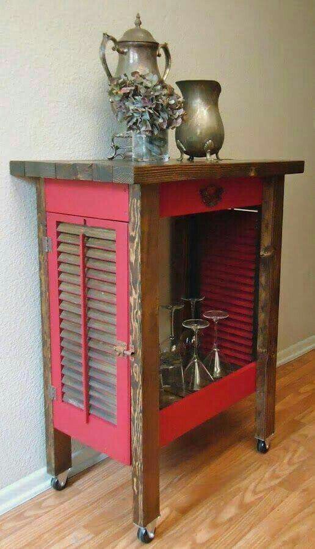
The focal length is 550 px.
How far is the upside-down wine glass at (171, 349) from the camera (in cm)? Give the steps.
Endpoints: (172, 304), (172, 395)
Real size ≈ 29.8 cm
Size in the image = 395 - 304 = 91 px
Depth = focal length × real size / size in the image = 550 × 29.8 / 91 = 180.1 cm
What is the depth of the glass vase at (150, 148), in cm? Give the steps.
Endpoints: (131, 146), (168, 146)
Real size ≈ 10.0 cm
Size in the image = 168 - 131 = 37 px
Depth = focal length × real size / size in the image = 550 × 10.0 / 37 = 148.6 cm
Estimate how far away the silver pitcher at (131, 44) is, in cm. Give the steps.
Endpoints: (99, 49), (169, 49)
Real size ≈ 19.9 cm
Size in the image = 169 - 99 = 70 px
Depth = focal length × real size / size in the image = 550 × 19.9 / 70 = 156.4 cm
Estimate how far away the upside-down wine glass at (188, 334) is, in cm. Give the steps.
Endpoints: (199, 296), (185, 357)
Real size ≈ 22.1 cm
Size in the image = √((199 - 185)² + (357 - 296)²) = 63 px
Depth = focal length × real size / size in the image = 550 × 22.1 / 63 = 192.9 cm
